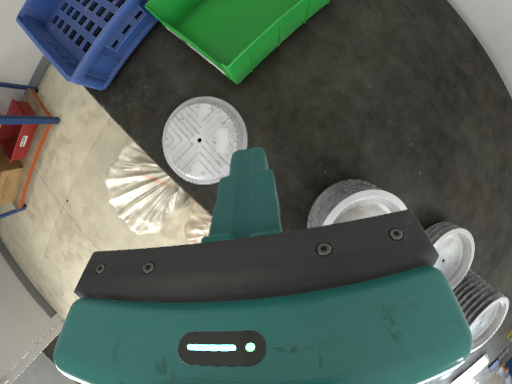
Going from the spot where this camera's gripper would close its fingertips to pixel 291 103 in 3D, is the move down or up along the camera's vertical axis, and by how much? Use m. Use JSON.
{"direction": "up", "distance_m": 0.144}

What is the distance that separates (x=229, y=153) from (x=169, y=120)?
0.14m

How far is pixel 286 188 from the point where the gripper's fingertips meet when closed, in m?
0.31

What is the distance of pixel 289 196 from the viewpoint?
457mm

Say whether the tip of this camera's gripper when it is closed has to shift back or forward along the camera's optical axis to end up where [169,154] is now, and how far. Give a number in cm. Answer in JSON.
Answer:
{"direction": "forward", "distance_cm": 27.7}

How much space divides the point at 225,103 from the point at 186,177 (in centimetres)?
16.1

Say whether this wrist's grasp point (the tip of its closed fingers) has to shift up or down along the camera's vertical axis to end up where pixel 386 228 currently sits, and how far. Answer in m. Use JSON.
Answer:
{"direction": "down", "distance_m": 0.029}

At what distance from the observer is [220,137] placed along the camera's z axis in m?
0.42

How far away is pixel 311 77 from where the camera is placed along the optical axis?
1.342 ft

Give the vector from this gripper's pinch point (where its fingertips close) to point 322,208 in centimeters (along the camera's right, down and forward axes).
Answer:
(11.6, 4.7, 24.5)

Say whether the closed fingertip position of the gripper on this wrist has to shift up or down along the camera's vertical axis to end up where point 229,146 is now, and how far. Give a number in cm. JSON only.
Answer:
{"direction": "up", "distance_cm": 6.2}

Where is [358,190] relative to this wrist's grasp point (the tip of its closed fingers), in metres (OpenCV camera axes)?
(0.163, 0.017, 0.201)

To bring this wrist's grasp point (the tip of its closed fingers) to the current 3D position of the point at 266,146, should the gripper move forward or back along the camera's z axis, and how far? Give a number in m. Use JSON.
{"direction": "forward", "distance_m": 0.289}

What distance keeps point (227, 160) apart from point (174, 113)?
5.71 inches

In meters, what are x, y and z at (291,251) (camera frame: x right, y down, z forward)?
(0.009, 0.015, 0.061)

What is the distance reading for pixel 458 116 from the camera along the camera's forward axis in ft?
1.30

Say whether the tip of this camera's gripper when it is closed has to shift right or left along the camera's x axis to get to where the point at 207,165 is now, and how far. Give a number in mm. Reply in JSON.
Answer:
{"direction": "left", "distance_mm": 84}

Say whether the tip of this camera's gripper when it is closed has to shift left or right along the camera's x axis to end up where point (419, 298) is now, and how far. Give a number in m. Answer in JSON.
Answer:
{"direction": "right", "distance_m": 0.039}

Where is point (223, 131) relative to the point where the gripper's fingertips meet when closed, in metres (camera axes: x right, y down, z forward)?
(-0.054, -0.088, 0.262)

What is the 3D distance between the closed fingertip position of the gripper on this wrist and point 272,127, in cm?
30.1
